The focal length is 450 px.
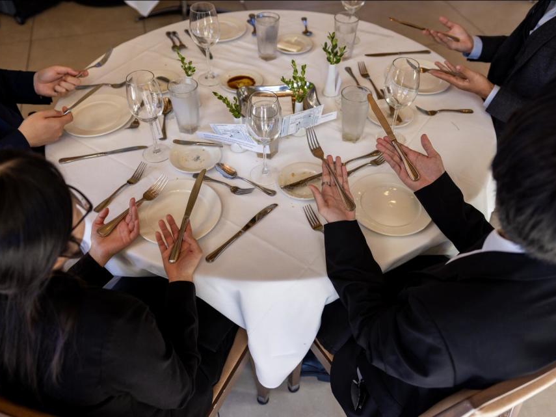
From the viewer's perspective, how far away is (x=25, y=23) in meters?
3.57

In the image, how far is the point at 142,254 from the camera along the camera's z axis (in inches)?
41.9

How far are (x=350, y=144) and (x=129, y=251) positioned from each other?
27.6 inches

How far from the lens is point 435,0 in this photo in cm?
400

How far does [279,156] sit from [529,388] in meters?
0.83

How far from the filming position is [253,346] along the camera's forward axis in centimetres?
115

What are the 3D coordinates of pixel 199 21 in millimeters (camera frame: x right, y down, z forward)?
(-272, -650, 1563)

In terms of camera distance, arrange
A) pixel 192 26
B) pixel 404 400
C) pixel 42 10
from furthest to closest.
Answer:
1. pixel 42 10
2. pixel 192 26
3. pixel 404 400

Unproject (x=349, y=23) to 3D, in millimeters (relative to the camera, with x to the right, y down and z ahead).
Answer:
(261, -675, 1627)

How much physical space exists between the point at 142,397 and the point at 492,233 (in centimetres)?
75

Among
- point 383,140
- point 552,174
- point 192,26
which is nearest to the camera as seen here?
point 552,174

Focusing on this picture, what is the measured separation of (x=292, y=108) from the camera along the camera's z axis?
1402 mm

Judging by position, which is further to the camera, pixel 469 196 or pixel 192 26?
pixel 192 26

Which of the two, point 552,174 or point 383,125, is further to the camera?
point 383,125

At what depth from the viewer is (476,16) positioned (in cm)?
378

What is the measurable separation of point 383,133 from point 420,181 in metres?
0.28

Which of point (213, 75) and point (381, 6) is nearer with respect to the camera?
point (213, 75)

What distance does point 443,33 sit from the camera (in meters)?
1.75

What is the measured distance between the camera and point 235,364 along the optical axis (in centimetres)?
120

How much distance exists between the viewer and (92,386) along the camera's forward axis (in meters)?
0.80

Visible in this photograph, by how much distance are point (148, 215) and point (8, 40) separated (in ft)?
10.2

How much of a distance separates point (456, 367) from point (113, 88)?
134 centimetres

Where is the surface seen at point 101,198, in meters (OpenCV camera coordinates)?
(-0.46, -0.03, 1.17)
